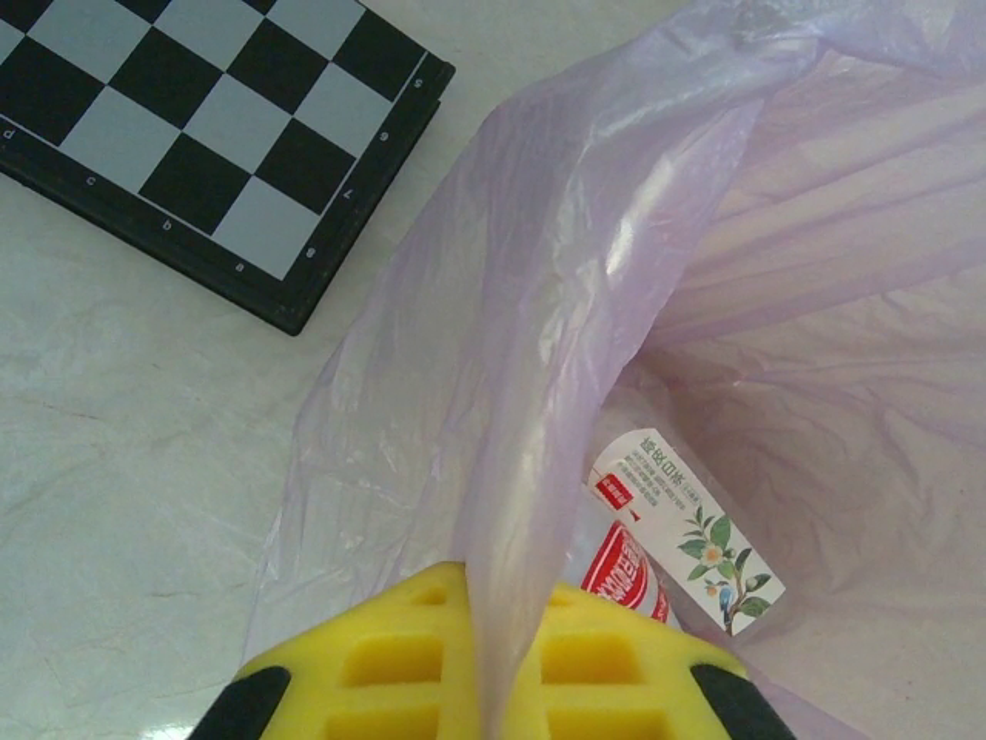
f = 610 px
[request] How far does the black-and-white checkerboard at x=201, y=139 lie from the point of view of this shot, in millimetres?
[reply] 309
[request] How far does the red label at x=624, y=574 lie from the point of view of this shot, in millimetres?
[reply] 272
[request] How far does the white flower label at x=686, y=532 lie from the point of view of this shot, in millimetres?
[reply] 297
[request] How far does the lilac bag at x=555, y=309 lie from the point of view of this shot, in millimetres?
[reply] 83
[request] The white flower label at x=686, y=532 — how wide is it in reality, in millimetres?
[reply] 43
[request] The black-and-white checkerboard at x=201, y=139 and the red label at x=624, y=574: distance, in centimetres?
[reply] 30
